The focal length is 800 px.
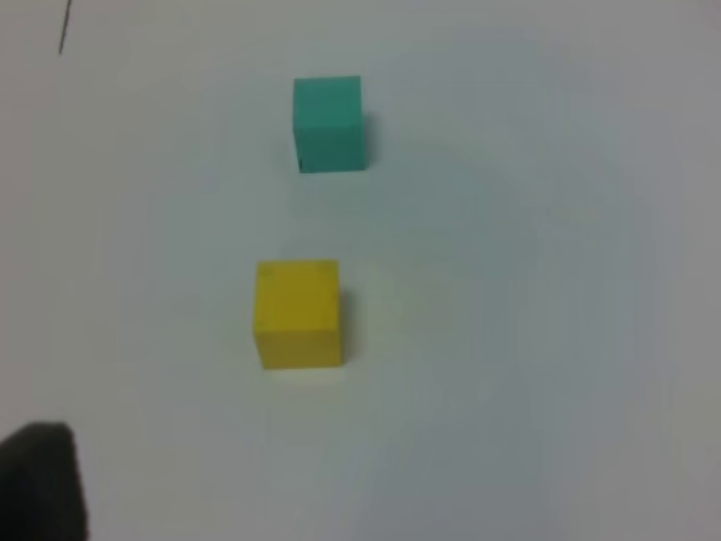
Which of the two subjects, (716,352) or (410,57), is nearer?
(716,352)

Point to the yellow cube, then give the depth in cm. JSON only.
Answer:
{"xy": [298, 314], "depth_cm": 36.4}

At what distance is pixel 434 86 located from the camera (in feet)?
1.69

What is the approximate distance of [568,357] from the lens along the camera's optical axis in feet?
1.29

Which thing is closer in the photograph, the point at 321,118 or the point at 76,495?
the point at 76,495

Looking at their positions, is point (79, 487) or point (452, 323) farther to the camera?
point (452, 323)

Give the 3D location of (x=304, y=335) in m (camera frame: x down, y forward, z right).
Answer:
(0.030, 0.364, -0.026)

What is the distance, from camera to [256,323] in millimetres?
363

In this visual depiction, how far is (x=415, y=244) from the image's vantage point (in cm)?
43.7

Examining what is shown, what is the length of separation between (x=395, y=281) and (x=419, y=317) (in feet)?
0.08

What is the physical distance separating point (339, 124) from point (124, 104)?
6.29 inches

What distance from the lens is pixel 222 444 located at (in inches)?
14.54

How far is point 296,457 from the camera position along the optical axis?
365 millimetres

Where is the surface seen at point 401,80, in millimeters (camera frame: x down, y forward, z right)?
(-123, 517, 26)

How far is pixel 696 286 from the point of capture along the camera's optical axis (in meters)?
0.42

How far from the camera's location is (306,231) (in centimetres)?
44.4

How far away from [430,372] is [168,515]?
0.14 m

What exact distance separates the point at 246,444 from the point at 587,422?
158mm
